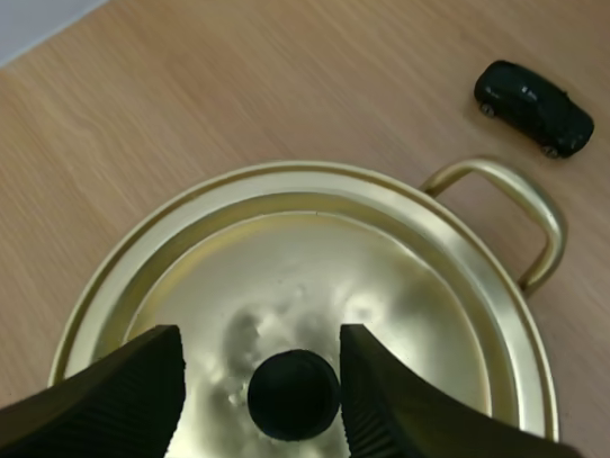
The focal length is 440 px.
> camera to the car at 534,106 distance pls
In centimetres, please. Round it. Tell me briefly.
Estimated at 24 cm.
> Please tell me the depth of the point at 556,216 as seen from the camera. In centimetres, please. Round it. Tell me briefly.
14 cm from the camera.
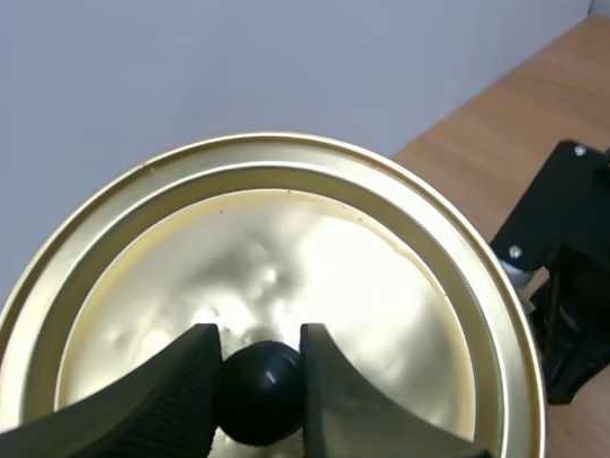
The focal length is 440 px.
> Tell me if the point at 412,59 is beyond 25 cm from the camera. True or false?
true
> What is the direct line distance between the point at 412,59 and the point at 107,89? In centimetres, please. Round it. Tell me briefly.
Straight line: 31 cm.
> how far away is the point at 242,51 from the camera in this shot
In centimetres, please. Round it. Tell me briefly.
Around 34 cm.
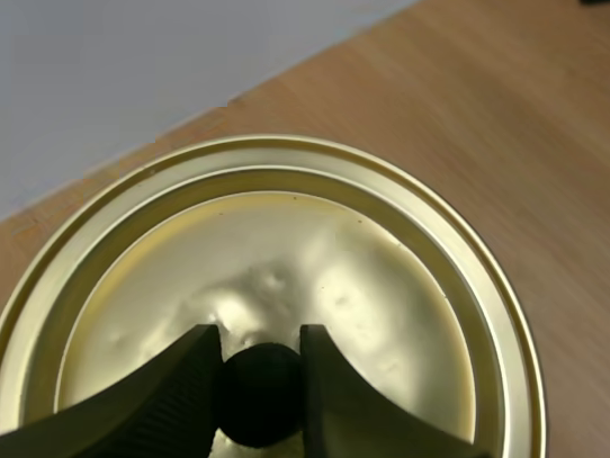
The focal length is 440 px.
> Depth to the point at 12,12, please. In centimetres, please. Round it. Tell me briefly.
Roughly 26 cm.
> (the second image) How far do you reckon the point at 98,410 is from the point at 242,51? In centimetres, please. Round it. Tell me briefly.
Roughly 32 cm.
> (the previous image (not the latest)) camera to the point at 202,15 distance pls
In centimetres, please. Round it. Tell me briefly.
Estimated at 31 cm.
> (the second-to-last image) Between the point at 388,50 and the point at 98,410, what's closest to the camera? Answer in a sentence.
The point at 98,410 is closest.
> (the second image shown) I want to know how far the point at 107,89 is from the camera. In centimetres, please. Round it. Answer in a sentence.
The depth is 30 cm.
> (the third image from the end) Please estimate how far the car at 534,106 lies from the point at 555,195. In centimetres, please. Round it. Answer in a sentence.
My estimate is 5 cm.
